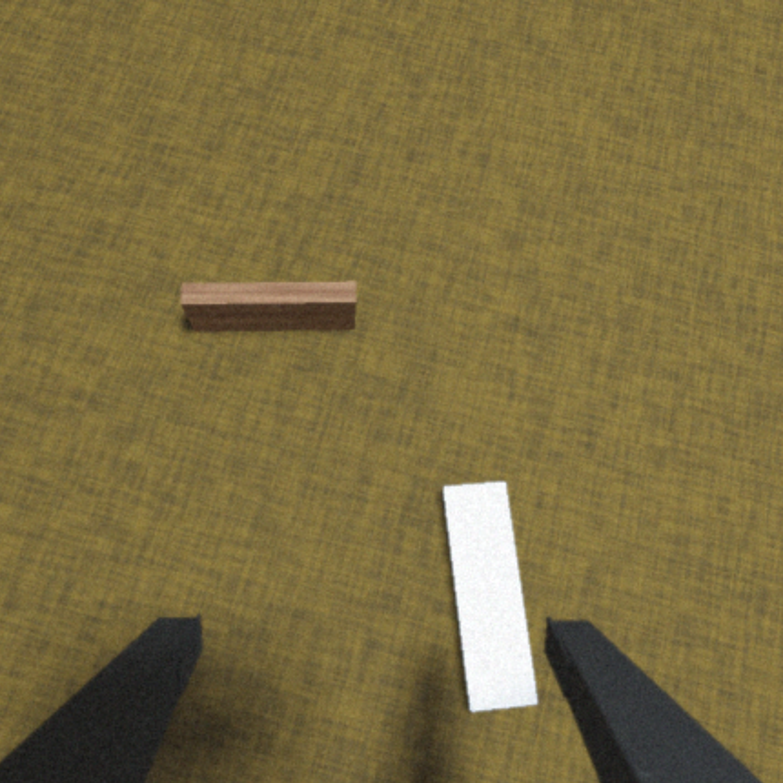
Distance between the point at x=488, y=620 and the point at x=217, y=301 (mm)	152
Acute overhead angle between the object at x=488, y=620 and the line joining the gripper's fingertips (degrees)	84
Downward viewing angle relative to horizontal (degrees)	70
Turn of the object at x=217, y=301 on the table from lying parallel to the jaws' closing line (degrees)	3
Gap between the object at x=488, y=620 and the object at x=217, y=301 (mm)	75
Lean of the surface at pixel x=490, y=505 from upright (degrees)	90
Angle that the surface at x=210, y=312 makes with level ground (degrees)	89
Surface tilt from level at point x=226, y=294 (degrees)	3
